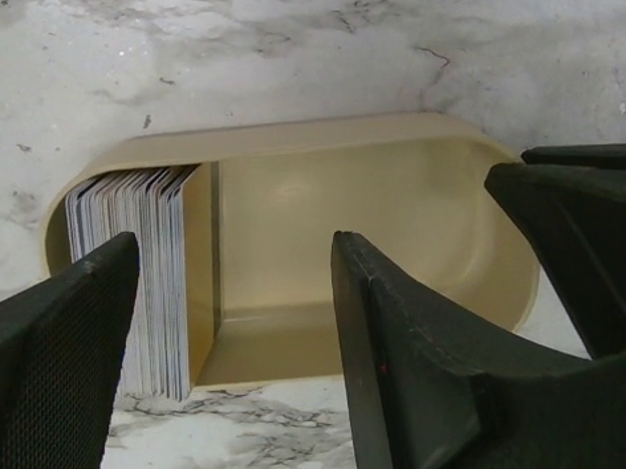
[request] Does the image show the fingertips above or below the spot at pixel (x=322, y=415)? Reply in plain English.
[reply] The fingertips appear above the spot at pixel (x=322, y=415) in the image.
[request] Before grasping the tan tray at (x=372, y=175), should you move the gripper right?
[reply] Yes.
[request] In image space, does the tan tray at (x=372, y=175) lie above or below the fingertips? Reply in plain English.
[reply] In the frame, the tan tray at (x=372, y=175) is above the fingertips.
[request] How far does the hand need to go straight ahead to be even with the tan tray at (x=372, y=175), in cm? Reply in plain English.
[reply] Measured along the approach axis, the fingertips are short of the tan tray at (x=372, y=175) by 7.8 cm.
